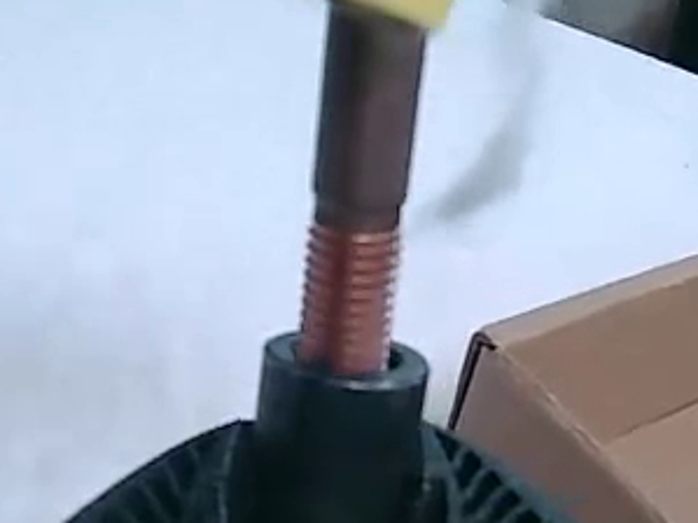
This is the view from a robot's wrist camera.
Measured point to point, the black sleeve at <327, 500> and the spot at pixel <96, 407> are 5.6 inches apart.
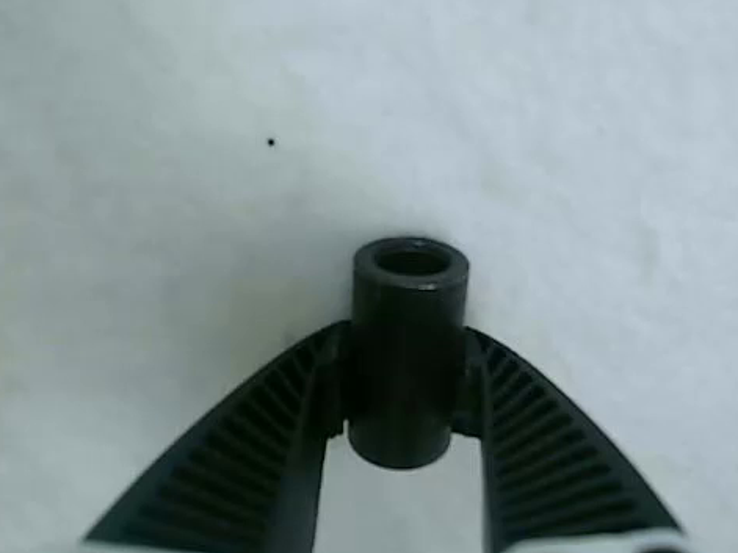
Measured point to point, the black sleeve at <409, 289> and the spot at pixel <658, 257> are 2.5 inches apart.
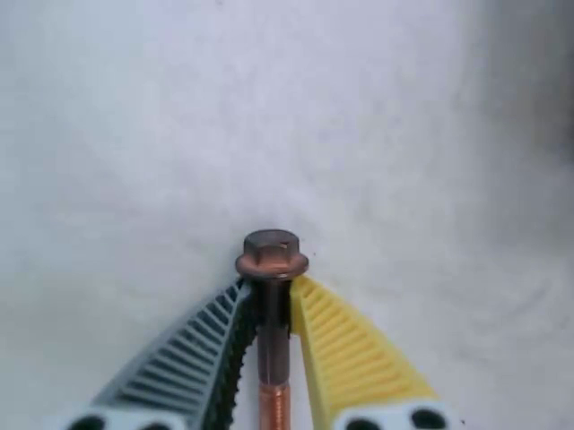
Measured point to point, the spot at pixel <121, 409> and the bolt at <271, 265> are 2.1 inches apart.
